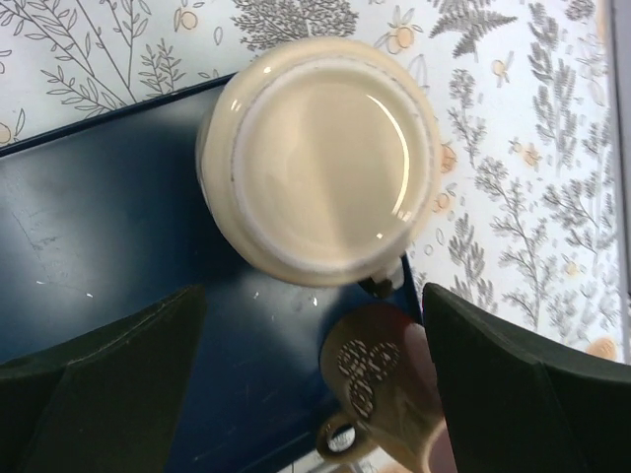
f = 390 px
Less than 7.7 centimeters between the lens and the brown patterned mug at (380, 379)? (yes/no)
no

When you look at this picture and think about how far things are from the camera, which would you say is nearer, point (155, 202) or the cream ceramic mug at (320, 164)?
cream ceramic mug at (320, 164)

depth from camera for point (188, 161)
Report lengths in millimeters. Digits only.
191

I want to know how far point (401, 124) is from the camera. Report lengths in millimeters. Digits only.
127

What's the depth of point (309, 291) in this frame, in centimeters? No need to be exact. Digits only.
23

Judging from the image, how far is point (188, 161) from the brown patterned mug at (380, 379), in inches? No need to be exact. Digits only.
6

